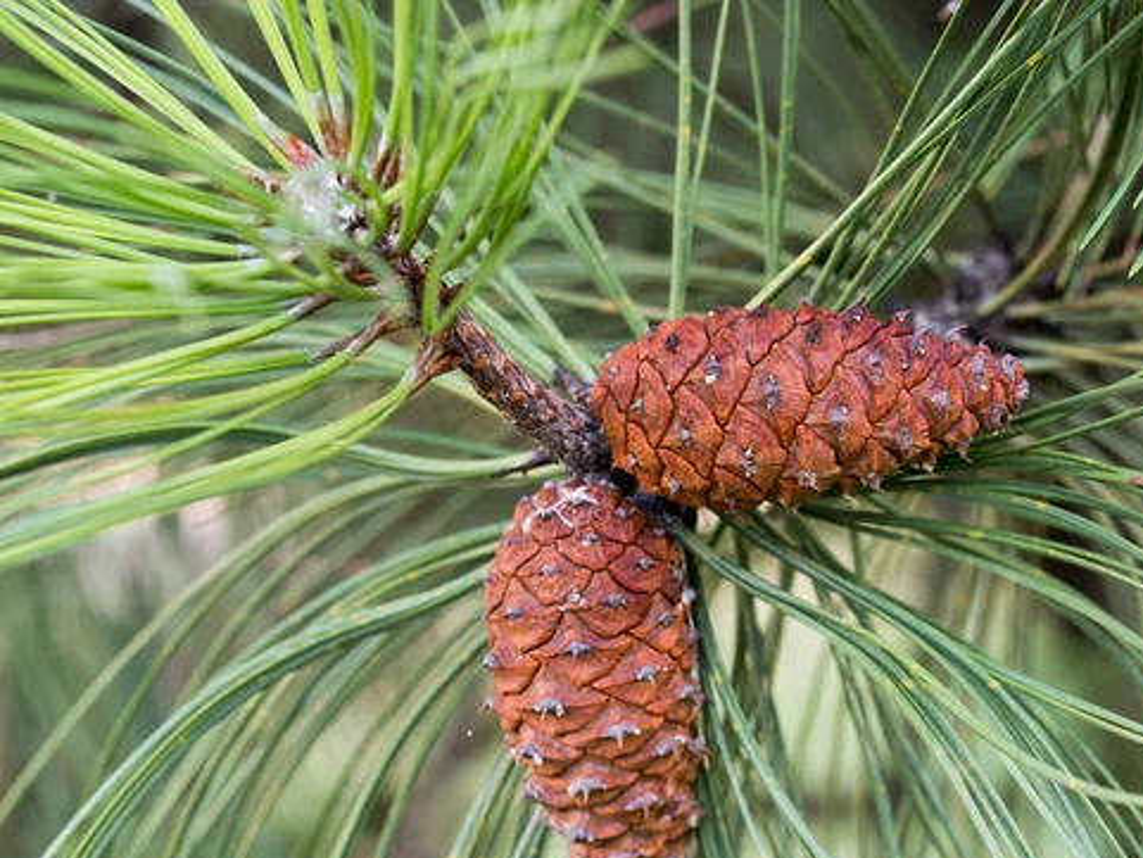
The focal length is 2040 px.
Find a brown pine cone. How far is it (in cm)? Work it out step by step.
Location: (794, 405)
Edge pixels: (600, 419), (1027, 386)
Size in pixels = sqrt((1027 - 600)^2 + (419 - 386)^2) = 428 px
Real size ≈ 8.8 cm
Depth = focal length * real size / size in pixels = 2040 * 8.8 / 428 = 41.9 cm
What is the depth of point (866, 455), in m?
0.42
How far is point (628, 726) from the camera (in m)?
0.43
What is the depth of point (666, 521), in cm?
44.7
